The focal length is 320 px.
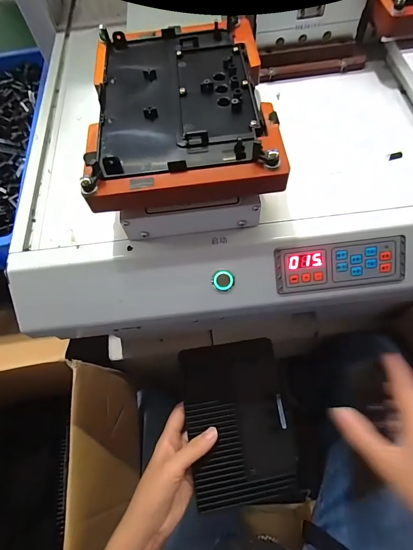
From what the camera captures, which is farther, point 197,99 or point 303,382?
point 303,382

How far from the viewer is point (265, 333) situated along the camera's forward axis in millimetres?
620

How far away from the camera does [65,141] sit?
363 millimetres

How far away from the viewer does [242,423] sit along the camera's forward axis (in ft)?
1.34

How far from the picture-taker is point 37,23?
44.9 cm

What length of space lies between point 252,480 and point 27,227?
38.7cm

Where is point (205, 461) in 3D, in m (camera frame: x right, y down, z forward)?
(-0.002, 0.223, 0.384)

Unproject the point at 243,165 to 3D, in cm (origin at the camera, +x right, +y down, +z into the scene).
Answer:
(2.8, -8.5, 24.9)

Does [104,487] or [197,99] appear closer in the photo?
[197,99]

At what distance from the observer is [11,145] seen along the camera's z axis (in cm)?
52.0

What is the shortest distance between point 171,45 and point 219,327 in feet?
1.48

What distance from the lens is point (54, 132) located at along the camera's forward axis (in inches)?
14.64

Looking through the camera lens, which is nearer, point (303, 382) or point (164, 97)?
point (164, 97)

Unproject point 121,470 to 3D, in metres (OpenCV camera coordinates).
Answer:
(-0.123, 0.282, 0.463)

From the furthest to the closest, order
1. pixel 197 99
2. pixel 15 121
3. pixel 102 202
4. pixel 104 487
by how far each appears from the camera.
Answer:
pixel 15 121 > pixel 104 487 > pixel 197 99 > pixel 102 202

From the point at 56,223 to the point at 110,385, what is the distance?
1.055ft

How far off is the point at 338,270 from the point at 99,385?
1.306 feet

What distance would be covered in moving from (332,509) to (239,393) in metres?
0.23

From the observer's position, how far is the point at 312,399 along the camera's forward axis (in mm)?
645

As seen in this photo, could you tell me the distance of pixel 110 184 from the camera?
0.25 m

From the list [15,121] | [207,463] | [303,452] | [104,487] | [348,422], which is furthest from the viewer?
[303,452]

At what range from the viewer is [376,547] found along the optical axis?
417mm

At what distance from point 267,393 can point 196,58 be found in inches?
15.43
